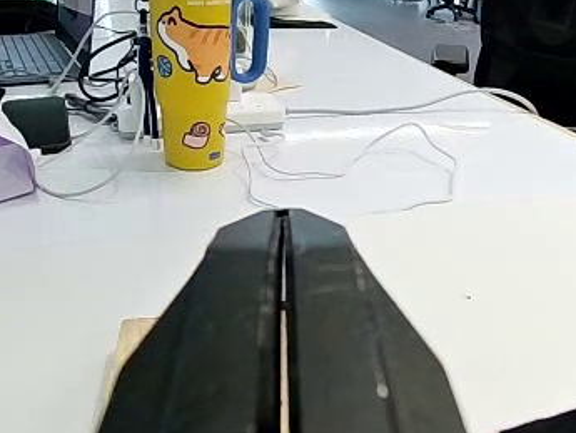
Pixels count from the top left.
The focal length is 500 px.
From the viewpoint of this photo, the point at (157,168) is 56cm away.
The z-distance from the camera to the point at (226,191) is 52cm.
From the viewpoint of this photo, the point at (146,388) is 6cm away.
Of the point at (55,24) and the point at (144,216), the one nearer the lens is the point at (144,216).
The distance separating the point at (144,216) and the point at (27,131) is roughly 25cm.
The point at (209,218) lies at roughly 48cm from the camera.
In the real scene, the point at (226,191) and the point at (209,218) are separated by 5cm, point to point.
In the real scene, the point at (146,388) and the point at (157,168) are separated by 52cm, point to point.
